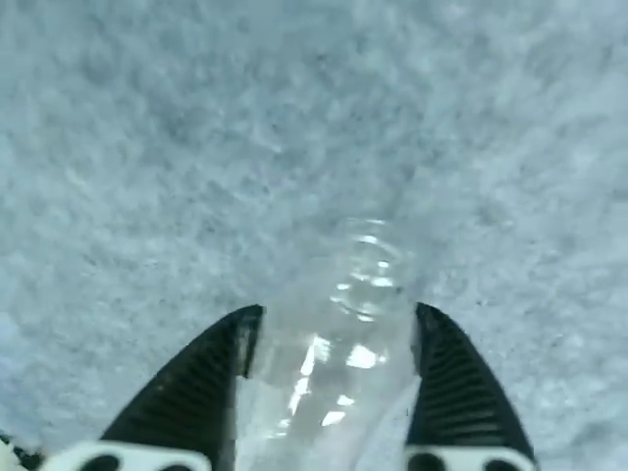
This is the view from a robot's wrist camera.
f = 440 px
1. Please compute the straight-line distance between pixel (406, 300) and pixel (409, 237). Report lengths in mm.
around 18 millimetres
2. Which lies at the greater depth: pixel (408, 18) or pixel (406, 300)?
pixel (406, 300)
3. Checking: how far is pixel (35, 98) from pixel (238, 245) (mm)?
around 64 millimetres
4. i need the depth for pixel (238, 245)
Report lengths in mm.
around 126 millimetres
5. I need to know: is pixel (37, 163) over 64 millimetres from the camera? (Y/N)
Y
6. what depth is pixel (456, 232) at
Report lengths in mm.
around 113 millimetres
